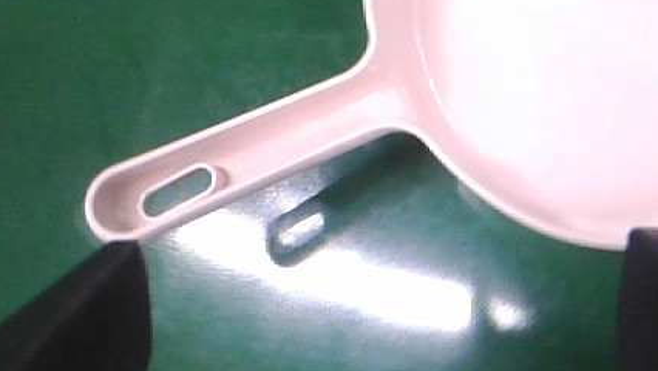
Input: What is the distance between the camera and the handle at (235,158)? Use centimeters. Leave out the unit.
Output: 29.6
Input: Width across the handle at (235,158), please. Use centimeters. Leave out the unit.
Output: 2.9
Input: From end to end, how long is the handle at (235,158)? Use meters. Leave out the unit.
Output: 0.123
